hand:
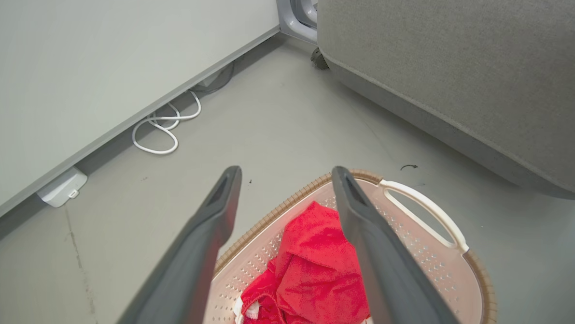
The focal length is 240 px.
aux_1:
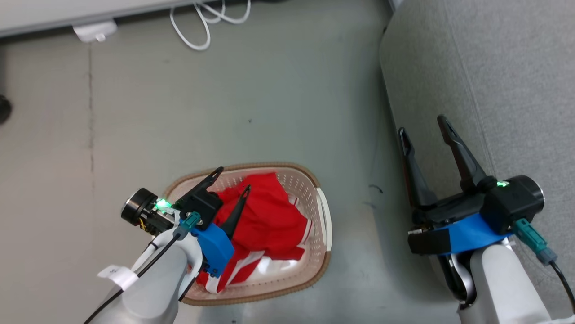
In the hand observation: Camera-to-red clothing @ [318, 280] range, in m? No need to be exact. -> 0.28 meters
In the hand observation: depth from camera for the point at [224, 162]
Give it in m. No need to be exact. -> 0.55 meters
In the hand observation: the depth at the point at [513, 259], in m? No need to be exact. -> 0.36 meters
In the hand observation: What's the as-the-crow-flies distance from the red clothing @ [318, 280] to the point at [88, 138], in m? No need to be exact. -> 0.57 meters
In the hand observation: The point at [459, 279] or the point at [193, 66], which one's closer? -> the point at [459, 279]
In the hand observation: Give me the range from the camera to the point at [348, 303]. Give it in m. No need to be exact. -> 0.28 meters
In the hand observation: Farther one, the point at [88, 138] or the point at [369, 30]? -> the point at [88, 138]
